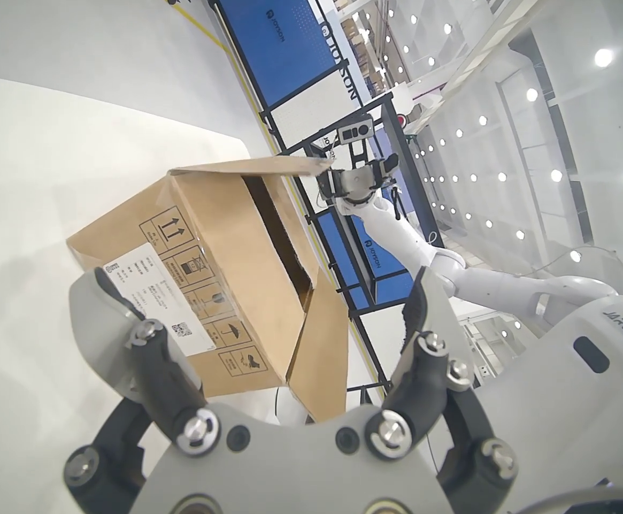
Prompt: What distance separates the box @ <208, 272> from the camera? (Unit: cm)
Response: approx. 21.7cm

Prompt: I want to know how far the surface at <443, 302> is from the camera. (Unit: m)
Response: approx. 0.105m

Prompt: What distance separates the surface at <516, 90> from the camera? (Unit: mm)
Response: approx. 4096mm

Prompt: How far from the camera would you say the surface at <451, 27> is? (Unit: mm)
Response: approx. 4193mm

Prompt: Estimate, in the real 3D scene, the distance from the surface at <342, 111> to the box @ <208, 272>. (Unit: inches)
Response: approx. 124.6in

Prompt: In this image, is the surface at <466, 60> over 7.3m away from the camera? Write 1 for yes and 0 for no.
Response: 0

